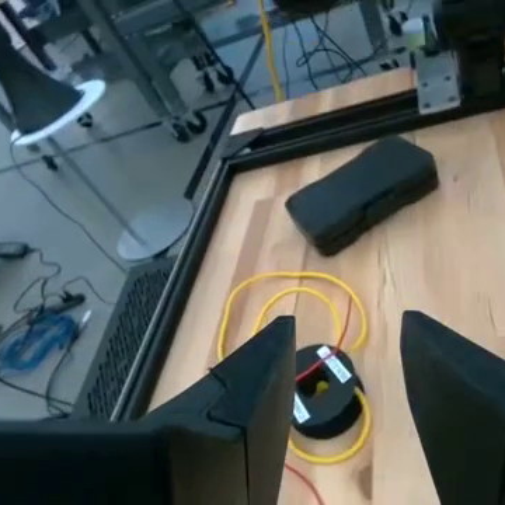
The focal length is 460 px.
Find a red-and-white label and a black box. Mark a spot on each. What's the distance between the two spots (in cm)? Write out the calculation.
Red-and-white label: at (337, 368), depth ≈ 35.6 cm
Black box: at (365, 190), depth ≈ 48.8 cm
Offset across the image ≈ 16.3 cm
Depth offset = 48.8 - 35.6 = 13.2 cm
Straight-line distance = sqrt(offset across the image^2 + depth offset^2) = sqrt(16.3^2 + 13.2^2) = 21.0 cm
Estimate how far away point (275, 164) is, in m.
0.653
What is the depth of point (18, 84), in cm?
152.1
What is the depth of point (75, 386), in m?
1.572
